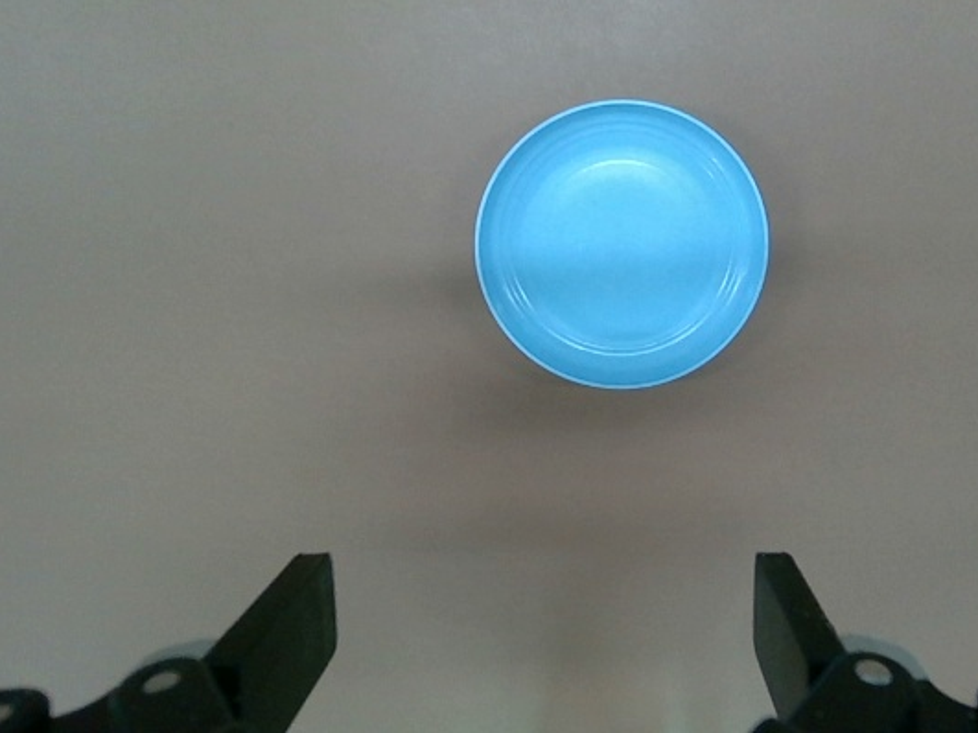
| camera range to the blue plate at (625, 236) | 19.5 inches. |
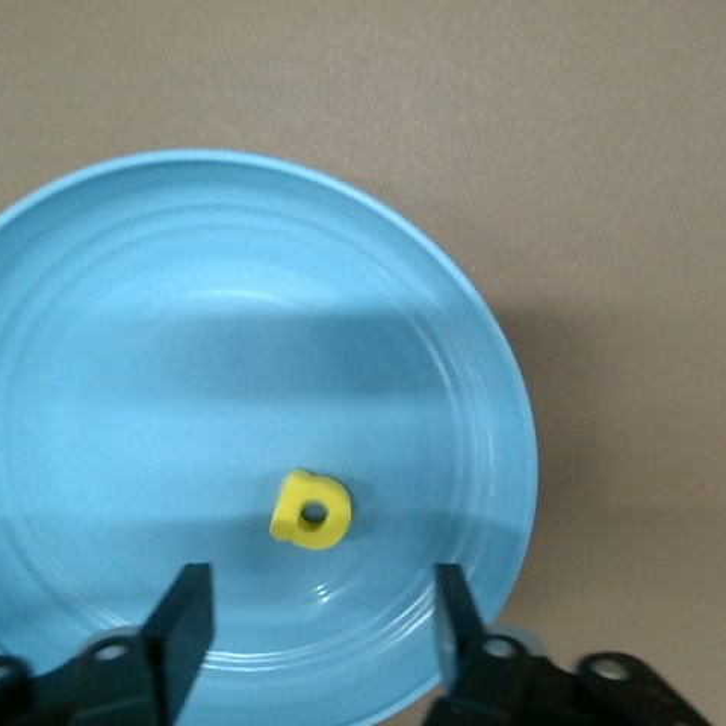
| camera range to the blue plate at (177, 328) | 7.5 inches. |
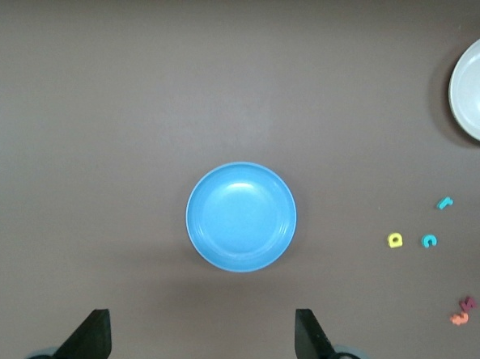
| camera range to the blue plate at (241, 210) | 22.8 inches. |
